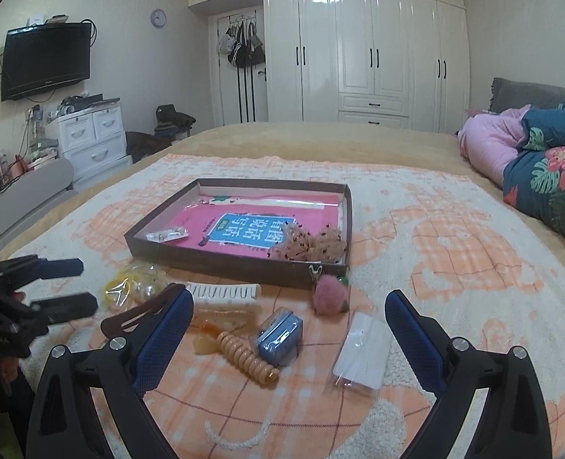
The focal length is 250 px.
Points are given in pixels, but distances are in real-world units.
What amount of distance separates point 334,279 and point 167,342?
0.577ft

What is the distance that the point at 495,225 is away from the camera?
0.330 metres

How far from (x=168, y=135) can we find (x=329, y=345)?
2.422m

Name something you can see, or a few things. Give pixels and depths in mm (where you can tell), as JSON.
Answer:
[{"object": "blue packet", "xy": [282, 335], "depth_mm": 178}, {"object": "white wardrobe", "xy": [371, 50], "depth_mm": 1956}, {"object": "orange spiral tie", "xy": [247, 357]}, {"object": "dark red hair clip", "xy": [131, 318], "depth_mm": 190}, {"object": "shallow brown box", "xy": [228, 266], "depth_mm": 268}, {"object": "white comb clip", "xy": [223, 292], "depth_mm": 214}]

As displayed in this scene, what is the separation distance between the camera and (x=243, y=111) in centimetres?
312.6

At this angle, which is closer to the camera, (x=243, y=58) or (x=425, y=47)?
(x=425, y=47)

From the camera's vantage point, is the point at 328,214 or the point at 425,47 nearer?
the point at 328,214

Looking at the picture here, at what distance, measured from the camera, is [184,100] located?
251.4 cm

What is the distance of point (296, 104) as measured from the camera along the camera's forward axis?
2468 millimetres

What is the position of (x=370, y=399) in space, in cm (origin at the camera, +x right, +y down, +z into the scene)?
(6.3, 12.6, 13.9)

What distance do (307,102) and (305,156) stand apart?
6.775 feet

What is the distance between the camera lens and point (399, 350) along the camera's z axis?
6.89 inches

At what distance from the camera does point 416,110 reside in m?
2.158

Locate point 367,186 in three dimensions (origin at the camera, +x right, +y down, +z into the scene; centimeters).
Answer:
(17.5, -8.8, 47.9)

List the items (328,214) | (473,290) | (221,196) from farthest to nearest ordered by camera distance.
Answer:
(221,196), (328,214), (473,290)

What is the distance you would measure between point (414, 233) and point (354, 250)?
107mm

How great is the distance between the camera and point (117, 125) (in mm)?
1327

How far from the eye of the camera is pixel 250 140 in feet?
3.385
